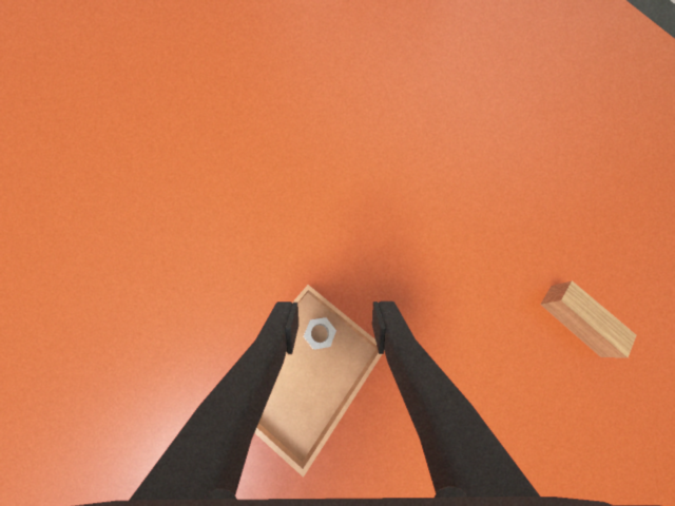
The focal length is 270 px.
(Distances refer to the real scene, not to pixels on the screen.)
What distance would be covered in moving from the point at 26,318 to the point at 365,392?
0.295 meters

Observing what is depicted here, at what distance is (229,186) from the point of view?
0.292m

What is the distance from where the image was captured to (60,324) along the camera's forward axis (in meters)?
0.224

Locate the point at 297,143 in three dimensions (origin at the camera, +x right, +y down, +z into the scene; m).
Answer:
(-0.049, -0.134, 0.326)

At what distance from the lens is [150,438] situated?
20.7cm

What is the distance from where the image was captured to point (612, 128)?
43.7cm

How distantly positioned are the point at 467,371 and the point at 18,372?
385 millimetres

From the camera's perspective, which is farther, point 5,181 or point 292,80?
point 292,80

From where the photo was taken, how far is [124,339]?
8.95 inches

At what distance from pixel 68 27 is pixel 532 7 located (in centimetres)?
78.1

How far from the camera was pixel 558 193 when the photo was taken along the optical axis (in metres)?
0.367

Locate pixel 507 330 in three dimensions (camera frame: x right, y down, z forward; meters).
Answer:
(0.183, 0.083, 0.285)

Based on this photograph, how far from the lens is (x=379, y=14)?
44.4 centimetres

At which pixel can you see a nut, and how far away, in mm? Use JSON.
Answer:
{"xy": [329, 329], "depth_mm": 241}

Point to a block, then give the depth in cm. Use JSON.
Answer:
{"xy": [589, 320], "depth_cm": 27.6}

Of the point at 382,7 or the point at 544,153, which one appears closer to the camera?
the point at 544,153

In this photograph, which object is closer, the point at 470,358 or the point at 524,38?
the point at 470,358

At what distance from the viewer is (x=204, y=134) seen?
310 millimetres

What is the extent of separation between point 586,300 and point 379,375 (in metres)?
0.239

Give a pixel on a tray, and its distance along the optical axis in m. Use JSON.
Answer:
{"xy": [315, 383], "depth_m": 0.236}
